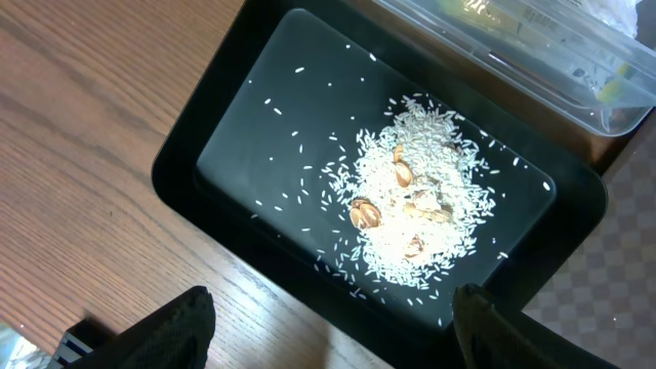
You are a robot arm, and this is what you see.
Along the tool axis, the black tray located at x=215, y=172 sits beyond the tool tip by 18.6 cm.
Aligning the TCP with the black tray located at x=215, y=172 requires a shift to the left.
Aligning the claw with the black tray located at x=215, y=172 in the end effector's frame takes 9.6 cm left and 4.2 cm down.
